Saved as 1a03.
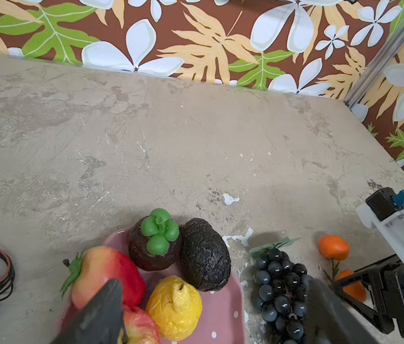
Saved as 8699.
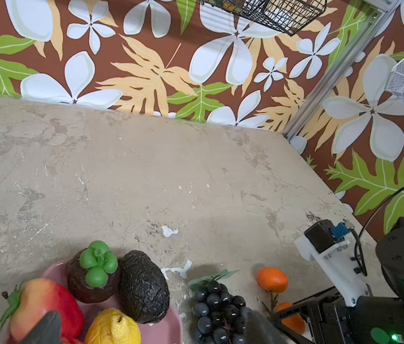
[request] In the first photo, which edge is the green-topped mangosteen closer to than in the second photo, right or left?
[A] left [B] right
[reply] [B]
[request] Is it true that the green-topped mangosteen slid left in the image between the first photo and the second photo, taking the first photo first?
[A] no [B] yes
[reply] [B]
